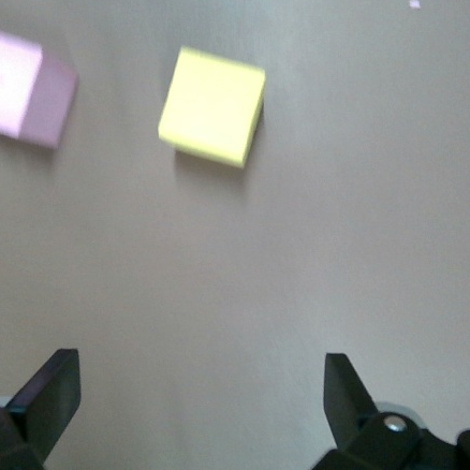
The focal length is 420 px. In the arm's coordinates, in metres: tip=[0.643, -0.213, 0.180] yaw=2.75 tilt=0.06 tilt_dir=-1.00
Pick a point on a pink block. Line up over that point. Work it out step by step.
Pink block: pixel (5, 84)
Spot straight below the gripper: (227, 280)
Offset right in the picture ≈ -0.149 m
Offset up in the picture ≈ 0.152 m
Picture right, in the arm's axes = (cos(yaw), sin(yaw)) = (cos(2.75), sin(2.75)) = (-0.924, 0.382)
Picture up, in the arm's axes = (-sin(yaw), cos(yaw)) = (-0.382, -0.924)
Move = offset right × picture right + offset up × picture up = -0.149 × (-0.924, 0.382) + 0.152 × (-0.382, -0.924) = (0.080, -0.197) m
New position = tip + move = (0.643, -0.213) + (0.080, -0.197) = (0.723, -0.410) m
Length of the move = √(0.080² + (-0.197)²) = 0.213 m
Lined up before moving (within 0.02 m)? 0.213 ≥ 0.02, so no
